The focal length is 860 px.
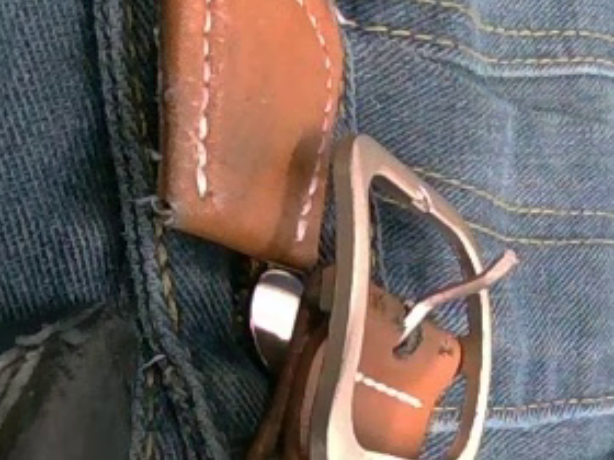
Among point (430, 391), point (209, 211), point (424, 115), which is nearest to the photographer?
point (209, 211)

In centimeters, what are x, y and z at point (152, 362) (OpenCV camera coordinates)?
(-1.9, 1.6, 10.5)

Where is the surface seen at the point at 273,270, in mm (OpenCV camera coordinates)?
(-4, 5, 110)

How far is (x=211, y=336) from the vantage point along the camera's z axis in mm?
109

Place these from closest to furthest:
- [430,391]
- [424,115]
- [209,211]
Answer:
1. [209,211]
2. [430,391]
3. [424,115]

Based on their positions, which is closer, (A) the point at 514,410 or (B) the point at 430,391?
(B) the point at 430,391

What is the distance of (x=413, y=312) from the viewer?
12.1 cm

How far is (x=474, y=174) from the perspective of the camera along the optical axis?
15.5cm

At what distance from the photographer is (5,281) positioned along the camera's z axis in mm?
97

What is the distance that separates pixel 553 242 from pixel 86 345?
0.372ft

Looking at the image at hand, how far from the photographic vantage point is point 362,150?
0.113 metres

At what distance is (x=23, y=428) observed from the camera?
0.068 metres

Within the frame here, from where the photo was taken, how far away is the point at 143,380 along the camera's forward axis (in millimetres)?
103

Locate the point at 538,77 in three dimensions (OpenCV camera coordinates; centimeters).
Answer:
(4.7, -3.1, 17.2)

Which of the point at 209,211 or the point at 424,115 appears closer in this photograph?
the point at 209,211

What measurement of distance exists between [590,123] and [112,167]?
0.383 ft

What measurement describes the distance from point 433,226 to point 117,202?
53mm

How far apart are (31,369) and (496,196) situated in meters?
0.106

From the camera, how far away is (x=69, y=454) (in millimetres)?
75

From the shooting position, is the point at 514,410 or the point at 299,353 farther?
the point at 514,410

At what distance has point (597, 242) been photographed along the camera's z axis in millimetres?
181

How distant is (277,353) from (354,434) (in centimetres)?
1.5

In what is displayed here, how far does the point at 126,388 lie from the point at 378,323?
0.115ft
